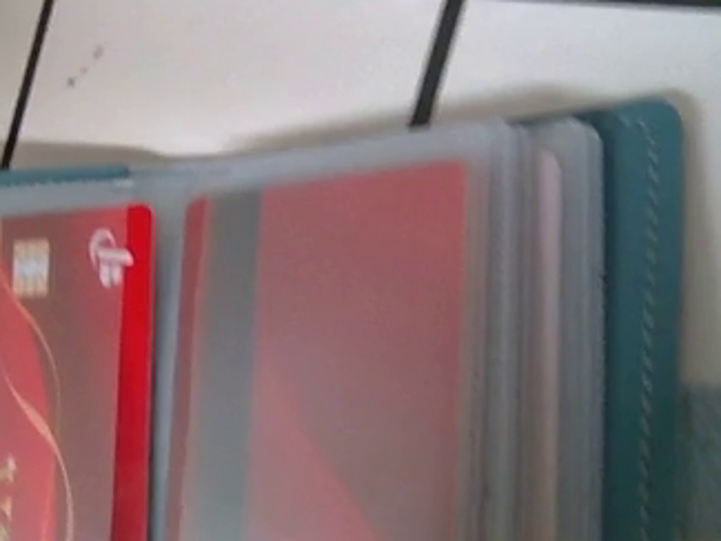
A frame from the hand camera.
- the open teal rectangular card holder at 309,373 camera range: 135 mm
- nearer the camera, pixel 54,118 or pixel 458,508: pixel 458,508
- pixel 145,413 z-depth: 154 mm
- dist pixel 149,382 to the open teal rectangular card holder at 309,373: 37 mm
